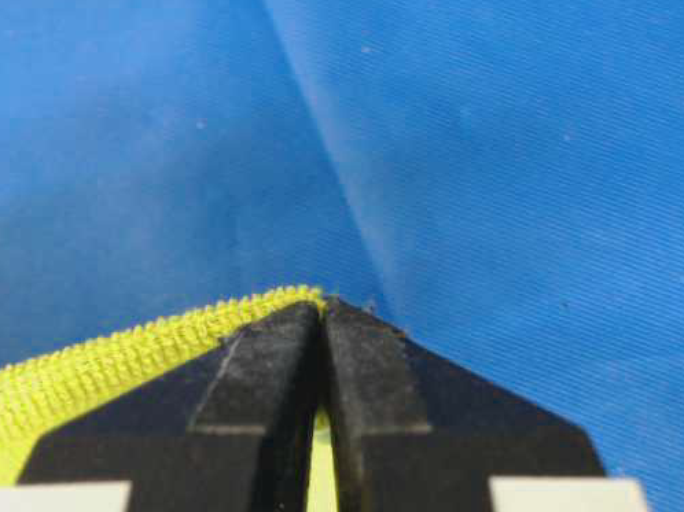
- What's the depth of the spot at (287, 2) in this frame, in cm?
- 27.6cm.
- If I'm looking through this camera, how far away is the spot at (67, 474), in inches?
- Around 3.1in.
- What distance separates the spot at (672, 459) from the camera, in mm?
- Maybe 245mm.
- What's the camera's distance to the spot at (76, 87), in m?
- Estimated at 0.268m.
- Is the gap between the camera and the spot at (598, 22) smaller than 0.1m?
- no
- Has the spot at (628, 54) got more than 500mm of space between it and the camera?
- no
